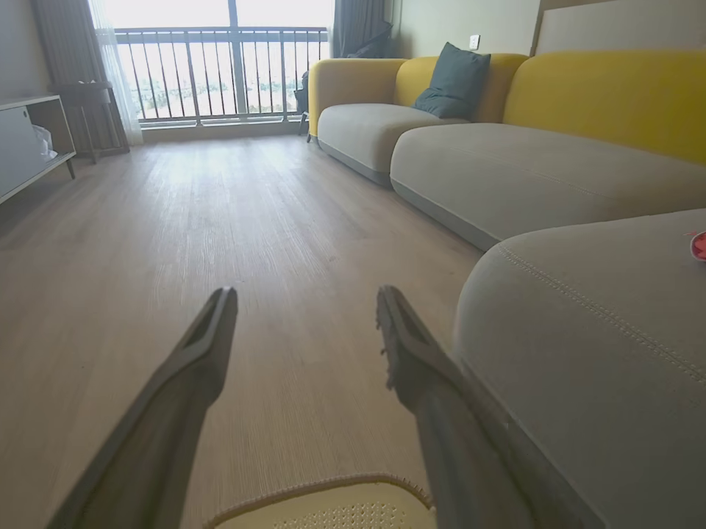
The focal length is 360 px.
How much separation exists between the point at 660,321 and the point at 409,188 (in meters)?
1.265

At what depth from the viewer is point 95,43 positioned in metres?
2.355

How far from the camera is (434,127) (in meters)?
1.610

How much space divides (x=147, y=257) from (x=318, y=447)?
0.962 metres

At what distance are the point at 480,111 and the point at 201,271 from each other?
1.548m

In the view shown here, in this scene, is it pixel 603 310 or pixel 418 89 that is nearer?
pixel 603 310

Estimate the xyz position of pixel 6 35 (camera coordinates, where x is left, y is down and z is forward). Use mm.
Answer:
(2135, -1423, 1872)

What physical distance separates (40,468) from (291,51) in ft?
11.677

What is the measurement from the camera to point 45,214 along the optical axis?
5.060 ft

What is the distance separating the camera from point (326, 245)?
4.371 ft

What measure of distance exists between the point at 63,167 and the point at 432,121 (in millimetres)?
2494

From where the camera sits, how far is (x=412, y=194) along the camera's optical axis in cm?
159.6

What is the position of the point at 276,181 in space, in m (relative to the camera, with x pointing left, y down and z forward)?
(0.450, -0.487, 2.041)

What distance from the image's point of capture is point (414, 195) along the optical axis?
1587 millimetres

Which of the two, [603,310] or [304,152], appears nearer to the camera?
[603,310]

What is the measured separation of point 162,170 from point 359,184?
1323 mm

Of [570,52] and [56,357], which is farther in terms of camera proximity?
[570,52]

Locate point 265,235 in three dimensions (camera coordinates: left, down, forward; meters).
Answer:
(0.347, -0.115, 1.390)

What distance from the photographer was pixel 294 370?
79.1 cm

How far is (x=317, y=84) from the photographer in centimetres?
256.8

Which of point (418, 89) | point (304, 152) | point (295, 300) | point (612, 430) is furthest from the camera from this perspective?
point (304, 152)

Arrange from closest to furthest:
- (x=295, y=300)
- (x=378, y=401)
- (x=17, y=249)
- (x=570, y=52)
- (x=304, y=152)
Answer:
(x=378, y=401) < (x=295, y=300) < (x=17, y=249) < (x=570, y=52) < (x=304, y=152)

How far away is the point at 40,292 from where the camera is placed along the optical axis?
1.007 m
